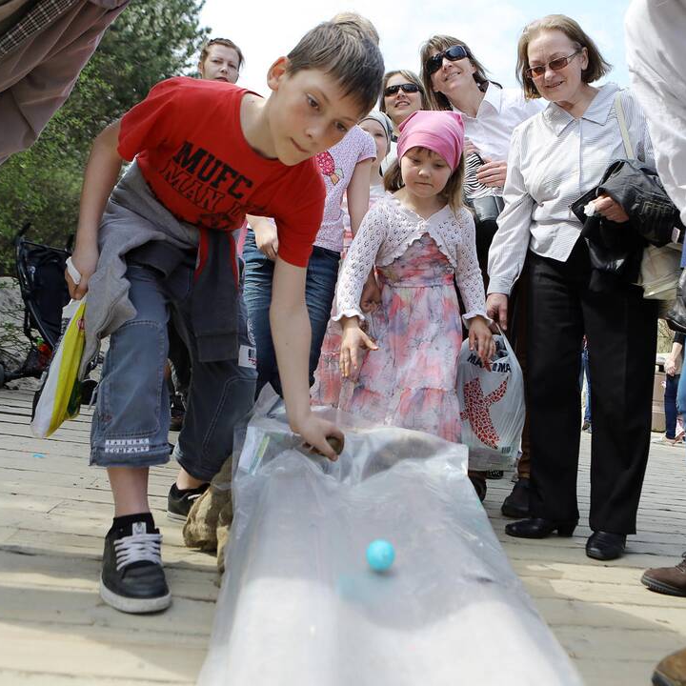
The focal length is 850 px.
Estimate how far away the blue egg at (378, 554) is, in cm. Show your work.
Edge pixels: (380, 539), (380, 573)
Physical size ≈ 7.0 cm
Apparent size = 573 - 539 = 34 px
Depth = focal length * physical size / apparent size = 850 * 7.0 / 34 = 175.0 cm
